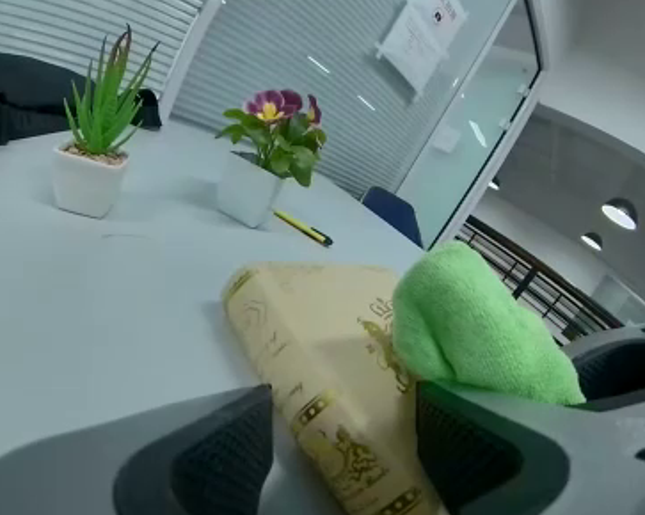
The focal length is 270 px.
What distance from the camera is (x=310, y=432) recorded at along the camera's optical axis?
9.8 centimetres

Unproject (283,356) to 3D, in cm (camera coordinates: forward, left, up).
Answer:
(11.6, 1.8, -4.4)

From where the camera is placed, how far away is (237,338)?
0.15 meters

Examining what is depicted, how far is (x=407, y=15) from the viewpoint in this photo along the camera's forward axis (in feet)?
2.40

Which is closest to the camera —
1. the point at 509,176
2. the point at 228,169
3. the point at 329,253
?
the point at 228,169

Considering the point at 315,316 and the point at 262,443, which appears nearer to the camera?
the point at 262,443

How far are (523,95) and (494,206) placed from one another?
2.40m

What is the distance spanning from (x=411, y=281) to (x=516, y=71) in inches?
91.69

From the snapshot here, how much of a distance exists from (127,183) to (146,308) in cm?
17.8

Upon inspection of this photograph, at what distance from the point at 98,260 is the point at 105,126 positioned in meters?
0.10

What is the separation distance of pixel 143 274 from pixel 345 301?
0.13 meters

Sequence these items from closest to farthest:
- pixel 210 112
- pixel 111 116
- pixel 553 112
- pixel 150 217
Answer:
pixel 111 116
pixel 150 217
pixel 210 112
pixel 553 112

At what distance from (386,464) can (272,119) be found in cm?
27.1

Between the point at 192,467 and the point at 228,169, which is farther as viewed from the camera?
the point at 228,169

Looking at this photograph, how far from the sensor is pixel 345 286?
17.4 centimetres

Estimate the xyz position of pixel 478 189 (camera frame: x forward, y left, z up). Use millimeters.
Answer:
(1736, -1134, 502)

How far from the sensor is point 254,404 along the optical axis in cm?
7.8

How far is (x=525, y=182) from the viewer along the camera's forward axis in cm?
309.9

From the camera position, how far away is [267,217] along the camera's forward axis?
303 mm

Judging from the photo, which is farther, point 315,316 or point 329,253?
point 329,253

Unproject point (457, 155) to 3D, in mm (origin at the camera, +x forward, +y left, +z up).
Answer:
(1604, -900, 691)

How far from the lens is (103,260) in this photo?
0.14 metres

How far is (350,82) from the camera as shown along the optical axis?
0.83 meters
